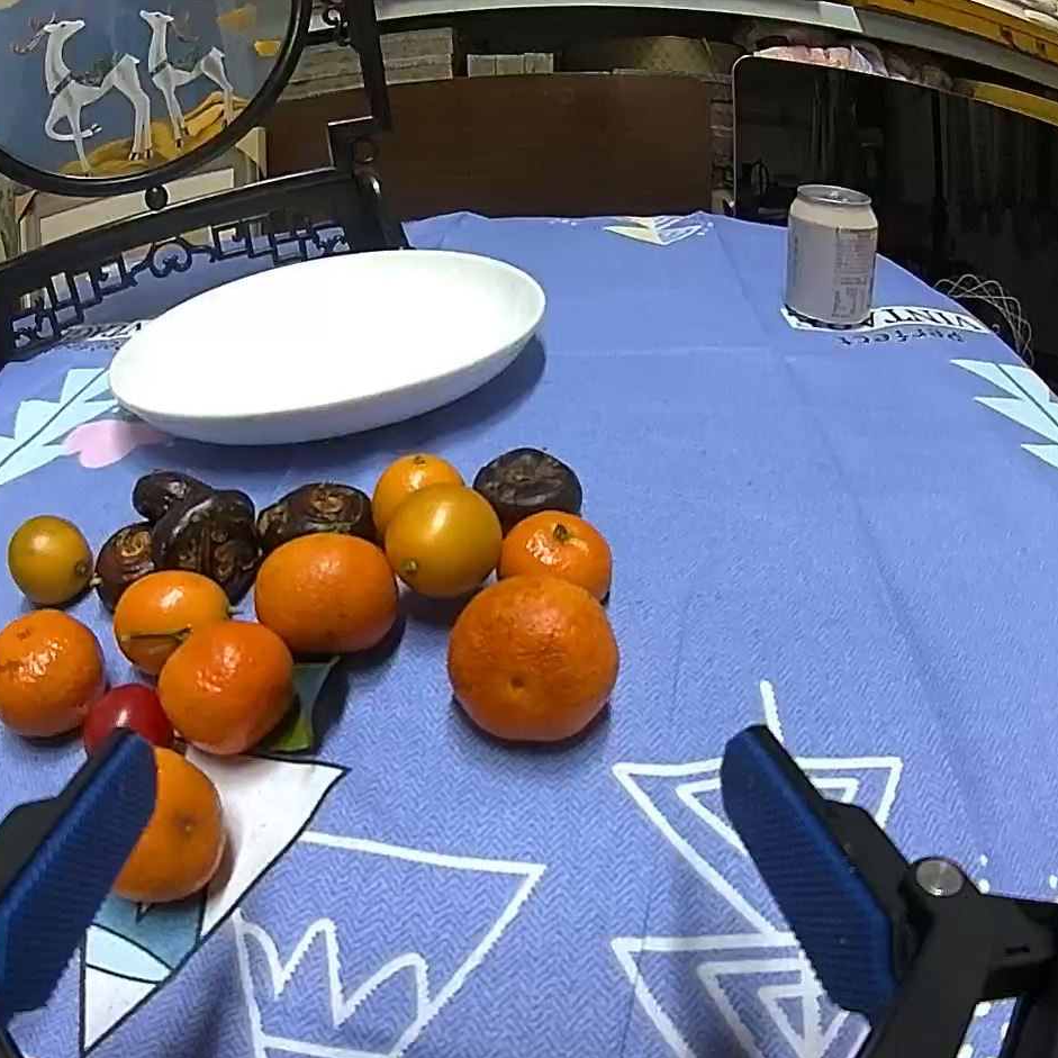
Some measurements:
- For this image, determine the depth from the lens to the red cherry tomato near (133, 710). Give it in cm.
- Roughly 18.2 cm from the viewpoint.
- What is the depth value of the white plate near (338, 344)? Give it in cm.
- That's 41.7 cm.
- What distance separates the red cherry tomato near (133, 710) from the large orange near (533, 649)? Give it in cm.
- My estimate is 11.5 cm.
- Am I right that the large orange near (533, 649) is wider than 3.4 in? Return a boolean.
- false
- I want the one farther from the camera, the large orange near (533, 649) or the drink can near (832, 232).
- The farther one is the drink can.
